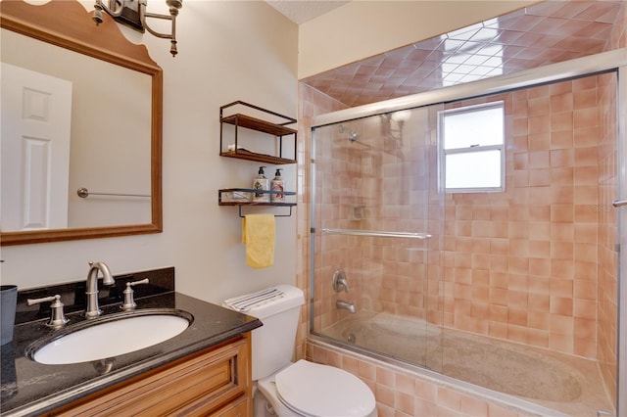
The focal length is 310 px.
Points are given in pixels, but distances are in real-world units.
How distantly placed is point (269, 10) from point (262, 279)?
1654 millimetres

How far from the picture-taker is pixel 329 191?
225 centimetres

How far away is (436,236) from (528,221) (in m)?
0.74

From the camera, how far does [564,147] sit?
6.59 feet

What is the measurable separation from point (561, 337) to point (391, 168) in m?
1.58

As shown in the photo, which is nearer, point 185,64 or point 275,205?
point 185,64

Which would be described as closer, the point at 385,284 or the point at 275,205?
the point at 275,205

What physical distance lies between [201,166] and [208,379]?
3.14 feet

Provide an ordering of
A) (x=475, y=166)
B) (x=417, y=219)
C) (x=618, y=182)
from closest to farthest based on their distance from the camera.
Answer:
(x=618, y=182), (x=417, y=219), (x=475, y=166)

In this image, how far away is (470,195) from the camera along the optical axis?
2350mm

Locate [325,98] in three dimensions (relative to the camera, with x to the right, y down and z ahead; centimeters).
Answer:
(9, -84, 235)

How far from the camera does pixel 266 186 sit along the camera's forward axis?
1711mm

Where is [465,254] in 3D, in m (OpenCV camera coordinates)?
(1.17, 0.35, 2.36)

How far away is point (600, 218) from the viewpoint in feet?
6.16

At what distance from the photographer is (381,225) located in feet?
7.06

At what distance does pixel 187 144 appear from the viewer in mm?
1457

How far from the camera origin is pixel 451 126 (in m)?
2.52

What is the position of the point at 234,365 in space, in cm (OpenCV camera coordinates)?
(-26, 52, 101)

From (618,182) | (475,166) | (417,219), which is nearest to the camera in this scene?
(618,182)

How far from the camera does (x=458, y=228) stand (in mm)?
2391

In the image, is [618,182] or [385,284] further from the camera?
[385,284]

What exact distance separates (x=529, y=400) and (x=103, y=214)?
2.02m

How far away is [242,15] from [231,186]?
0.98 meters
